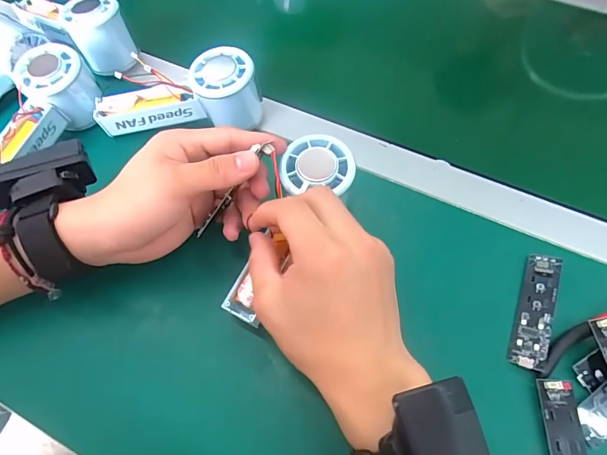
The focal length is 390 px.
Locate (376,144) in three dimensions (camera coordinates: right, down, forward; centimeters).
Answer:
(7.1, -8.1, 38.0)

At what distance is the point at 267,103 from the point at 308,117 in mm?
47

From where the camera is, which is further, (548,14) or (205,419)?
(548,14)

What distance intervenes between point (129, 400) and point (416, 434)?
20.4cm

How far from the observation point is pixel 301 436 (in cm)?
26.2

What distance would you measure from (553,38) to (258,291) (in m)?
0.616

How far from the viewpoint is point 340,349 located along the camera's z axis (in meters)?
0.215

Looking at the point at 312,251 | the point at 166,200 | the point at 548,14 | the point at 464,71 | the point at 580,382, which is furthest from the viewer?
the point at 464,71

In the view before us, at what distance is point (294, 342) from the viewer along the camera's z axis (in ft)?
0.733

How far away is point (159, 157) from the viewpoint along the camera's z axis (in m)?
0.258

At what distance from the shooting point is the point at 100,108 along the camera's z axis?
35.9cm

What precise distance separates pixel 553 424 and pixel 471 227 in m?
0.155

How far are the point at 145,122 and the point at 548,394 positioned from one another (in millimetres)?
393

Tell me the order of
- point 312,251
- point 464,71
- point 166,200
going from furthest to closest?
point 464,71 → point 166,200 → point 312,251

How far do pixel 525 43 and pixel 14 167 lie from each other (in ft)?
2.346

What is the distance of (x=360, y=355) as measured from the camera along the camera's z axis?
0.701ft

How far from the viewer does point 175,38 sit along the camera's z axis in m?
1.246

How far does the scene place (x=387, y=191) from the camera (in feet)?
1.179

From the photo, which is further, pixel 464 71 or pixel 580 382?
pixel 464 71

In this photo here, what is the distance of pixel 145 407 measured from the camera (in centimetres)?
27.3

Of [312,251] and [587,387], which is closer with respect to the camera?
[312,251]

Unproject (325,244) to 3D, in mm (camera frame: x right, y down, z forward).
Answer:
(12, 9, 211)

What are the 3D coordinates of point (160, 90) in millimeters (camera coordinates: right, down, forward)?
(-133, -127, 361)
